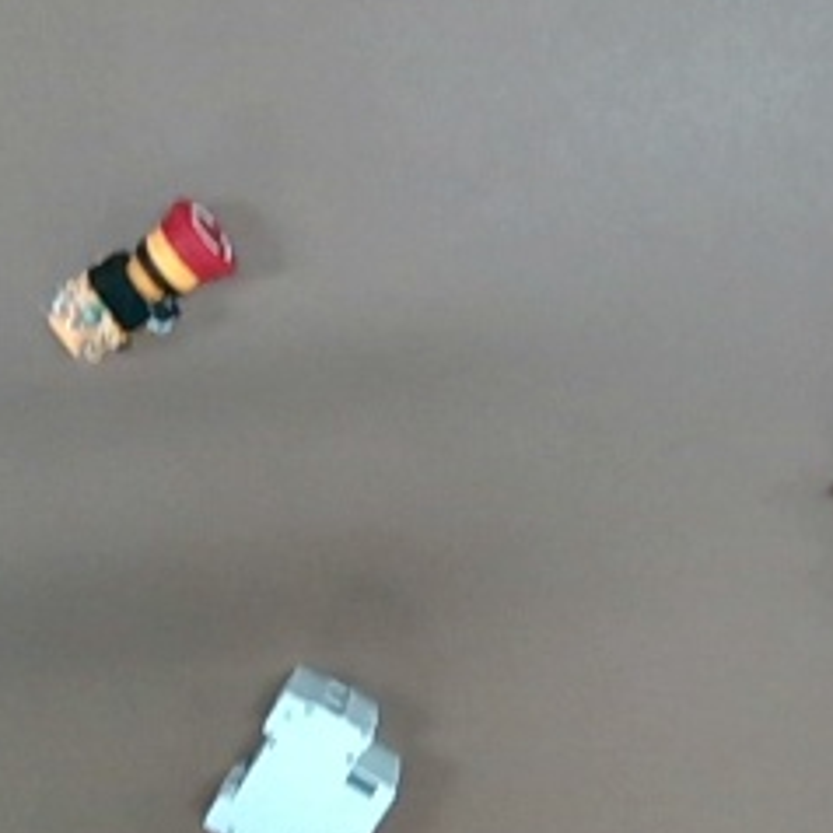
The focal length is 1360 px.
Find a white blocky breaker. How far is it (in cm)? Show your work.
Location: (313, 789)
Edge pixels: (259, 750), (381, 818)
Apparent size = sqrt((381 - 259)^2 + (818 - 750)^2) = 140 px
True size ≈ 6.2 cm
Distance = focal length * true size / apparent size = 1360 * 6.2 / 140 = 60.2 cm
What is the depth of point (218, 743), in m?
0.629
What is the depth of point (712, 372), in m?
0.606
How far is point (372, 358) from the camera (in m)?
0.602
